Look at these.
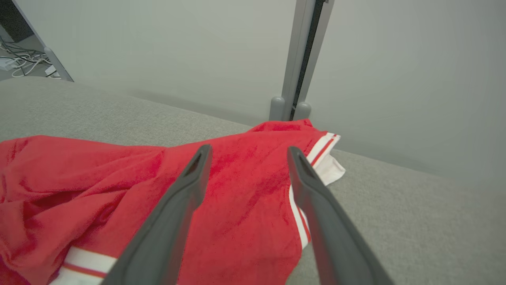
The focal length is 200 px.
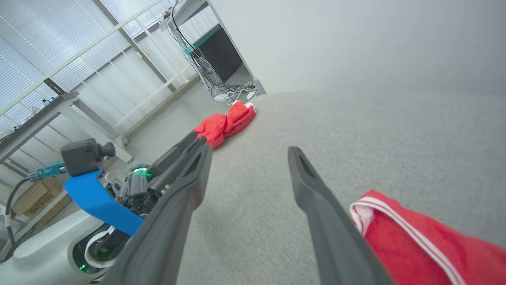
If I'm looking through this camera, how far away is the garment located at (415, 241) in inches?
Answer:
about 6.2 inches
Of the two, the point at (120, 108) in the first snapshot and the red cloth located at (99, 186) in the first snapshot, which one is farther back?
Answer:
the point at (120, 108) in the first snapshot
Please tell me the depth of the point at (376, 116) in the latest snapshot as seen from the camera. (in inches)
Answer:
about 12.2 inches
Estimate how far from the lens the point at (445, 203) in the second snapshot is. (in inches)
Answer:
about 7.1 inches
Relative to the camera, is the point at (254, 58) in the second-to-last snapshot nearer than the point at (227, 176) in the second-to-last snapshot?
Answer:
nope
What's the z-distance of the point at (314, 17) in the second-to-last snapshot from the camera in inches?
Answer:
about 14.7 inches
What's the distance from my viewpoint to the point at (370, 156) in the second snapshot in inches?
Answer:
about 10.1 inches
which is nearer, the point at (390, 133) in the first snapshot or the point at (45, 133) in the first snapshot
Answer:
the point at (45, 133) in the first snapshot
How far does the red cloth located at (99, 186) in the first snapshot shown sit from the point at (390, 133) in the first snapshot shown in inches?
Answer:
about 22.8 inches
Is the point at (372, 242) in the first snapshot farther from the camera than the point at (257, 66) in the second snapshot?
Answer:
nope
